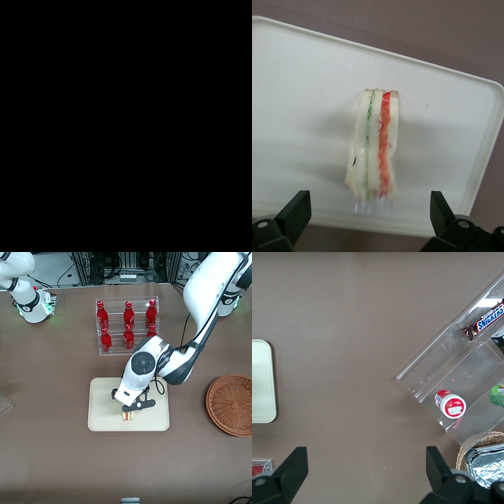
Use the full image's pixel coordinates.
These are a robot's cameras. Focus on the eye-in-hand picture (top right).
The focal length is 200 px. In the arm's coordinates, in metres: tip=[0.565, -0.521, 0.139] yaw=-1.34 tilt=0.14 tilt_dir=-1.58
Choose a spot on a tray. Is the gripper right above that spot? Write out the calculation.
Tray: at (281, 105)
Spot straight below the gripper: (368, 161)
Offset right in the picture ≈ -0.110 m
Offset up in the picture ≈ 0.062 m
Picture right, in the arm's axes = (cos(yaw), sin(yaw)) = (cos(-1.34), sin(-1.34)) = (0.229, -0.973)
Picture up, in the arm's axes = (-sin(yaw), cos(yaw)) = (0.973, 0.229)
Move = offset right · picture right + offset up · picture up = -0.110 · (0.229, -0.973) + 0.062 · (0.973, 0.229) = (0.035, 0.121) m
Goal = tip + move = (0.565, -0.521) + (0.035, 0.121) = (0.600, -0.400) m
Length of the move = √(0.035² + 0.121²) = 0.126 m
Lined up (within 0.02 m)? 0.126 ≥ 0.02, so no
